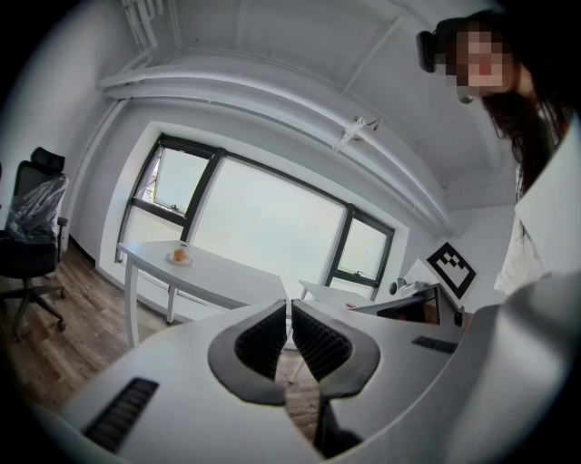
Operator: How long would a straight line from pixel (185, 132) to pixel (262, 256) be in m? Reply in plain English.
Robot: As the crow flies, pixel (185, 132) to pixel (262, 256) is 1.6 m.
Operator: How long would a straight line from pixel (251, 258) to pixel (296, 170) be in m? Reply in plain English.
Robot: As the crow flies, pixel (251, 258) to pixel (296, 170) is 1.1 m.
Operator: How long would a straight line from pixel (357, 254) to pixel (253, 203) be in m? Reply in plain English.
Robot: As the crow flies, pixel (357, 254) to pixel (253, 203) is 1.5 m.
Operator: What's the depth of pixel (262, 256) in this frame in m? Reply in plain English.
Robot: Pixel (262, 256) lies at roughly 1.5 m from the camera.
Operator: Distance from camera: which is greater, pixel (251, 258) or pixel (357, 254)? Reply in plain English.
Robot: Between pixel (251, 258) and pixel (357, 254), the object deeper in the scene is pixel (357, 254).
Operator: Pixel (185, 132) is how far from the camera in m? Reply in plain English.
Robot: Measured from the camera, pixel (185, 132) is 1.1 m away.
